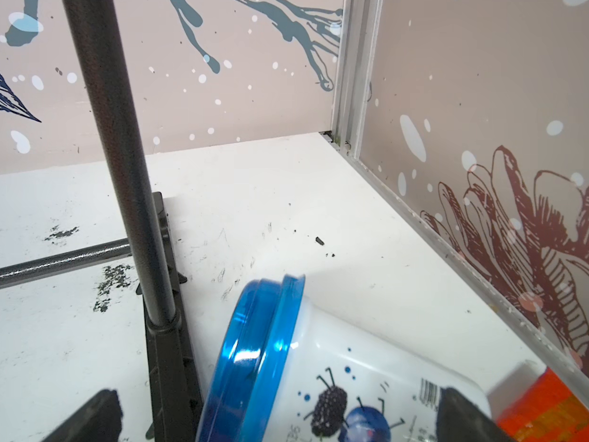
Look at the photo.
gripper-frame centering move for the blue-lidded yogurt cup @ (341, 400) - right by 25 mm / down by 27 mm
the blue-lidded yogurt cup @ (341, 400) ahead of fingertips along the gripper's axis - 21 mm
